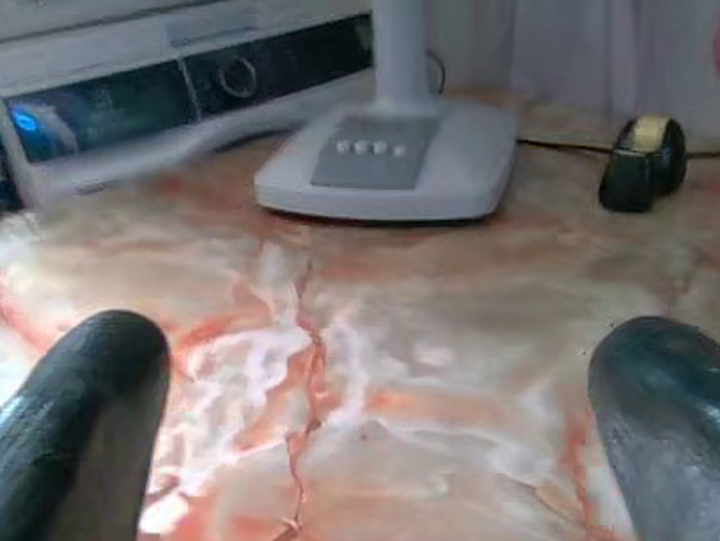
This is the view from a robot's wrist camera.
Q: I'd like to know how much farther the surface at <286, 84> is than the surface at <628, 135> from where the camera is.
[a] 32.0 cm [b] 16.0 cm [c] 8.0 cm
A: [a]
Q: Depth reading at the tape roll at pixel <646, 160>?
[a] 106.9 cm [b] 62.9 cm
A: [b]
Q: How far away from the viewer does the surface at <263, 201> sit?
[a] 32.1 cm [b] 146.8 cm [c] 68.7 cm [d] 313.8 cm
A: [c]
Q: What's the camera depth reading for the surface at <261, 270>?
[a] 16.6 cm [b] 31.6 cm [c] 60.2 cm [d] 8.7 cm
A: [c]
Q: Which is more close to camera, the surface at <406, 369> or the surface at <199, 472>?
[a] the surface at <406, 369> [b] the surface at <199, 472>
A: [b]
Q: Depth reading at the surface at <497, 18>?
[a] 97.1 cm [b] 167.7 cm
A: [a]
